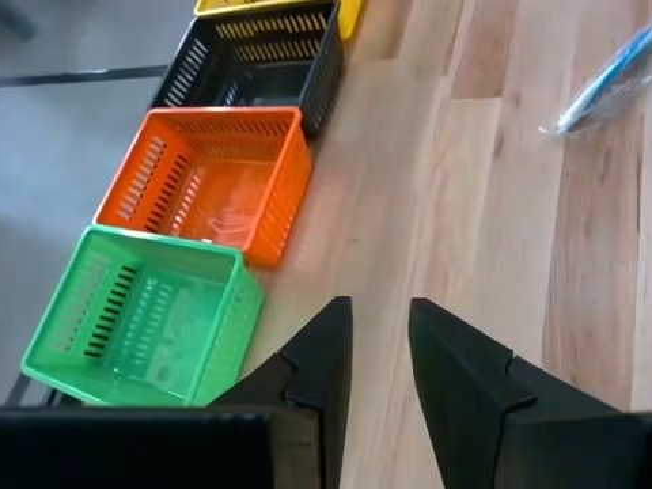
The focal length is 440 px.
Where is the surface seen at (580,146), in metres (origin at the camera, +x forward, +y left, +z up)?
(0.276, -0.164, 0.064)

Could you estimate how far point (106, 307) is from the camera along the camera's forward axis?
1.167ft

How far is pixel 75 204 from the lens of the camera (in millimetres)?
1981

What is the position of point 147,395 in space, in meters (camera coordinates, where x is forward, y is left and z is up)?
(0.310, 0.124, -0.106)

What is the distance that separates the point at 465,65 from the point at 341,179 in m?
0.132

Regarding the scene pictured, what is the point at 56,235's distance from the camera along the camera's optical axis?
1944 mm

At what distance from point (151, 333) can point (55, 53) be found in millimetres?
3031

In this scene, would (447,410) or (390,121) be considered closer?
(447,410)

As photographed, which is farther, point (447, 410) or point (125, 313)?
point (125, 313)

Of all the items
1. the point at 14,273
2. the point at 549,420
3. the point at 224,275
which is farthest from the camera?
the point at 14,273

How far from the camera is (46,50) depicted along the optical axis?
275.3 cm

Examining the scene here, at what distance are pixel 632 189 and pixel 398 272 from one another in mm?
148

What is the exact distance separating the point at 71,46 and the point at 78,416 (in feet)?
10.639

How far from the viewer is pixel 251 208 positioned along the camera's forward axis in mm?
362

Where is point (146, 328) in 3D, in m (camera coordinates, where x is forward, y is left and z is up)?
(0.353, 0.142, -0.066)

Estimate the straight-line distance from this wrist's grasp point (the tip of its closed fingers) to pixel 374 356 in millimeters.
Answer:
174

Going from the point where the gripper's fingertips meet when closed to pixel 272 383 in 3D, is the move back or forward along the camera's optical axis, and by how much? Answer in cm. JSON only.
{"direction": "back", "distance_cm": 4.4}

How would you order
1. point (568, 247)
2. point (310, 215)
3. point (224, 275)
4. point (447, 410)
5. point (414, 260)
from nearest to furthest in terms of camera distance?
point (447, 410), point (568, 247), point (414, 260), point (224, 275), point (310, 215)

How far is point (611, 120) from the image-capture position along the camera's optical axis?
10.81 inches

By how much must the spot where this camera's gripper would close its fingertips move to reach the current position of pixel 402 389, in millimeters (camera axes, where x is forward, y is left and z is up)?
(151, -31, -66)

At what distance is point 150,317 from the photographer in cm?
35.5

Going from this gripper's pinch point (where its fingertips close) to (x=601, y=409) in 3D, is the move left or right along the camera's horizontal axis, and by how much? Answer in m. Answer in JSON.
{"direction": "right", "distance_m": 0.021}

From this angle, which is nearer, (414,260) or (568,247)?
(568,247)

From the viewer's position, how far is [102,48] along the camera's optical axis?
8.205 ft

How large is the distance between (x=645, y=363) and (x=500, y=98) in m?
0.198

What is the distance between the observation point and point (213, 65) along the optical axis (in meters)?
0.434
